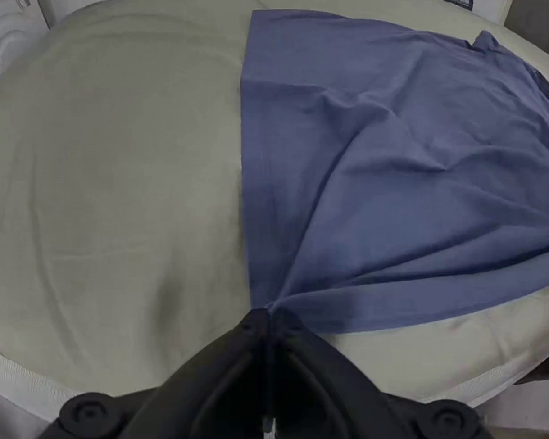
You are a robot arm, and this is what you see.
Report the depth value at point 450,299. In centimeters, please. Approximately 13.6 centimeters
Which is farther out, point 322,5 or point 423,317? Point 322,5
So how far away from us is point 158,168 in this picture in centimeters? Approximately 18.6 centimeters
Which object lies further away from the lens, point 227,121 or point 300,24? Point 300,24
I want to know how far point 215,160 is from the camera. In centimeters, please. Approximately 18.9 centimeters
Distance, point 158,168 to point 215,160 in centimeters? Approximately 4.7 centimeters
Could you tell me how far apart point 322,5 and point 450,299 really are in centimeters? Approximately 54.9 centimeters
